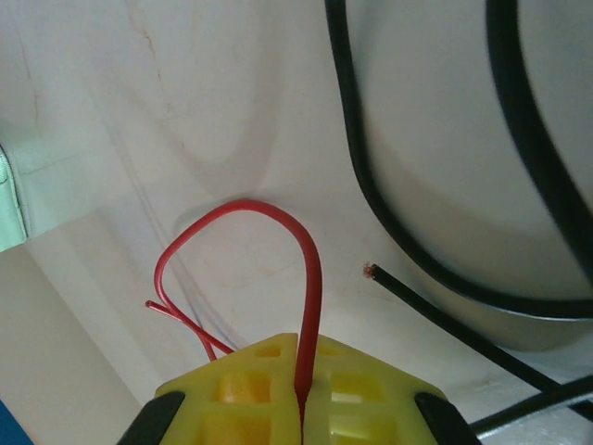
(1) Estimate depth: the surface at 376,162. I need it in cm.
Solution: 7.4
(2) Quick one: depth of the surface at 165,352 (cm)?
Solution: 27.6
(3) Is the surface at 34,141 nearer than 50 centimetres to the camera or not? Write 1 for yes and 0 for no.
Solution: 1
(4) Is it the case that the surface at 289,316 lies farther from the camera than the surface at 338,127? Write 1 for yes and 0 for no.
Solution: 1
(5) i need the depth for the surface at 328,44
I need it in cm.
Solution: 6.9
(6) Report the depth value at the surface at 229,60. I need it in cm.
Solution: 8.8
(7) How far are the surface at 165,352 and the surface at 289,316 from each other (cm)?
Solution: 18.9
